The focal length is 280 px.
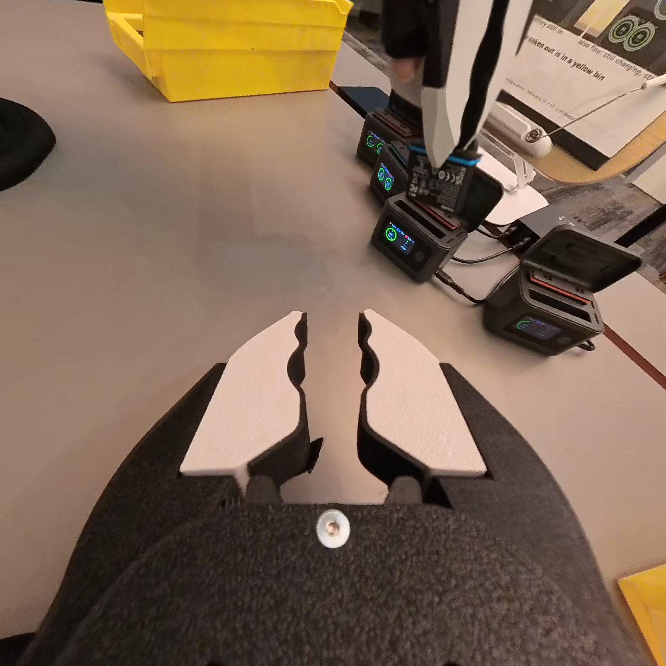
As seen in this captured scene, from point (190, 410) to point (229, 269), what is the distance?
7.32 inches

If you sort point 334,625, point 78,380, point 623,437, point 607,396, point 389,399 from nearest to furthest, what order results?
1. point 334,625
2. point 389,399
3. point 78,380
4. point 623,437
5. point 607,396

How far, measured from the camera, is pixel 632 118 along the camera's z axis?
0.758 ft

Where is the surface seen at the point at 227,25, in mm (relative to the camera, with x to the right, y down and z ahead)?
(-122, -356, 324)

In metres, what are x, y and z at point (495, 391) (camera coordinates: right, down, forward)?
(0.137, 0.049, 0.234)

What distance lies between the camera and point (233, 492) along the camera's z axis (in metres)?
0.063

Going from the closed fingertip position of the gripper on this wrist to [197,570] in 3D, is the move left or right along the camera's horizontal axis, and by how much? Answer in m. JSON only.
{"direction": "left", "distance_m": 0.022}

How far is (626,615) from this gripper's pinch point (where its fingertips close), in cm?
25.5

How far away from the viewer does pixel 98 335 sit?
0.188 meters

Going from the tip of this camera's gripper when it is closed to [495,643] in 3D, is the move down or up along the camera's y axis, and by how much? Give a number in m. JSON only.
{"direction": "down", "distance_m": 0.051}

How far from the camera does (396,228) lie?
261 mm

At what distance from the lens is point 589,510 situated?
0.199m

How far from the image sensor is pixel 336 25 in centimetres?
40.0

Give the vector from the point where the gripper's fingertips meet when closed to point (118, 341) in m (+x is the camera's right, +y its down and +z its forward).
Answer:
(-0.145, 0.014, 0.044)

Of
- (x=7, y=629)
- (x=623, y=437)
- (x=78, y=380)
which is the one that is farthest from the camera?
(x=623, y=437)

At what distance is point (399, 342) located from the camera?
0.105 m

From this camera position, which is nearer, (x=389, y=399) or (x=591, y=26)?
(x=389, y=399)

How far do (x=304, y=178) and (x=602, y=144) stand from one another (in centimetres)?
28.3

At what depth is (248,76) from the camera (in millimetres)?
381

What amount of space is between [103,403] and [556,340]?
34.4 cm

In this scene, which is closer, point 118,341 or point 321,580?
point 321,580

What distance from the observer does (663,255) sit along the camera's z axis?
80.94 inches

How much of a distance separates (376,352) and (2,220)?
0.308 m

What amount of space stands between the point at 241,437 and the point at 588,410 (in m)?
0.306

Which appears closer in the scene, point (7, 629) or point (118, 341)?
point (7, 629)

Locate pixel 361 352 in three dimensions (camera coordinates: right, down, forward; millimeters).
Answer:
(23, 16, 226)

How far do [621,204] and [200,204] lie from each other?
3.494 metres
